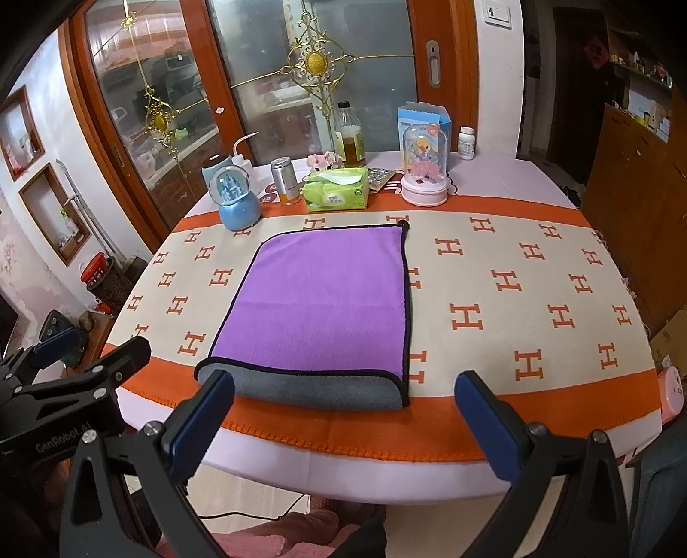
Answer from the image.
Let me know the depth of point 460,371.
303 millimetres

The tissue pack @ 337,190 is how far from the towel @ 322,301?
254 millimetres

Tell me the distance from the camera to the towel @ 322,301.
402 millimetres

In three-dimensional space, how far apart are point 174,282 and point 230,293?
181 millimetres

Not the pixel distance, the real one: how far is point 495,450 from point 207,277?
545 millimetres

